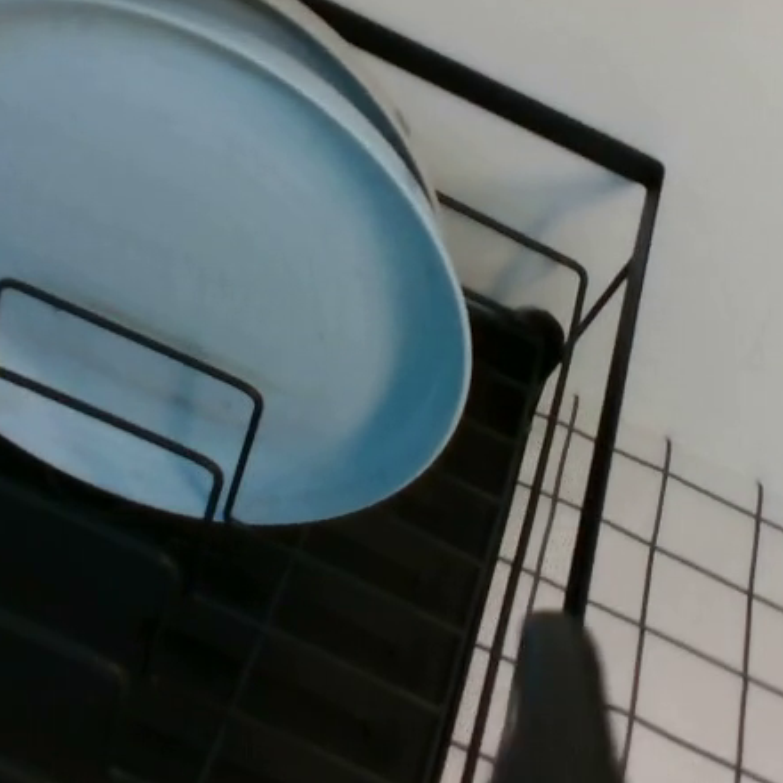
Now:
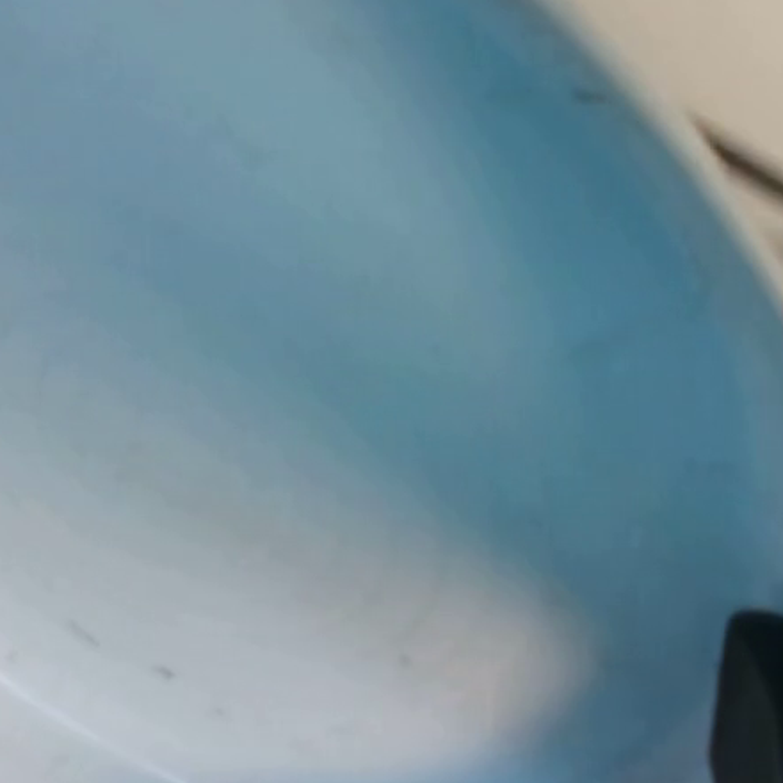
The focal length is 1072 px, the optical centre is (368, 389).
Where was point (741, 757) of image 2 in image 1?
on the gripper
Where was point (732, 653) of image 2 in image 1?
on the gripper
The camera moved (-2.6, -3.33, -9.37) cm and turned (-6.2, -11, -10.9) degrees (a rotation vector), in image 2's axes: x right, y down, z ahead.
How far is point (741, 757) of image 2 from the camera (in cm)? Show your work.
Match in image 1: it moves with the camera, so can't triangulate
Depth by eye: about 10.5 cm
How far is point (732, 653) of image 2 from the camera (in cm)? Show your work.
Match in image 1: it moves with the camera, so can't triangulate
Depth by eye: about 11.0 cm
